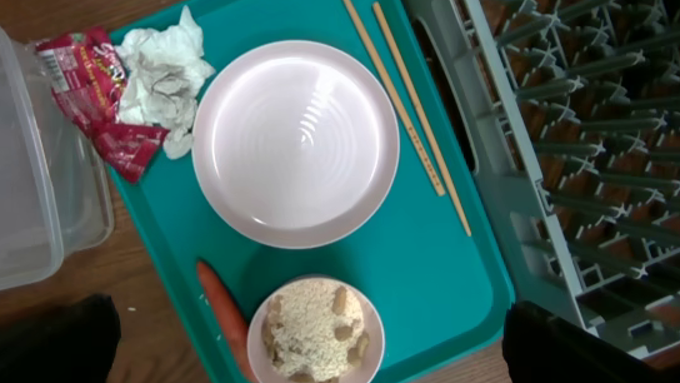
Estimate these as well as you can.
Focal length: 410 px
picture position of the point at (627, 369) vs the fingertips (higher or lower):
lower
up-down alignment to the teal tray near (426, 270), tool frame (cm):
19.1 down
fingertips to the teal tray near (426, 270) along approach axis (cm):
24.6
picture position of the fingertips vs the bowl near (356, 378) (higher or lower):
higher
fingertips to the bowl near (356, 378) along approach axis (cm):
17.8
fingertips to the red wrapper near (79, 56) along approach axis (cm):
27.4
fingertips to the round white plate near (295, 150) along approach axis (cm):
28.1
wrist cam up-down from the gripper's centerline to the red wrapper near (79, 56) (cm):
1.0 up
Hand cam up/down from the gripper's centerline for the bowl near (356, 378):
down
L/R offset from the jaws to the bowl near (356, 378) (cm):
4.1 to the right
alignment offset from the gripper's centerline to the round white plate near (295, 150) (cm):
1.6 to the left, 7.8 down
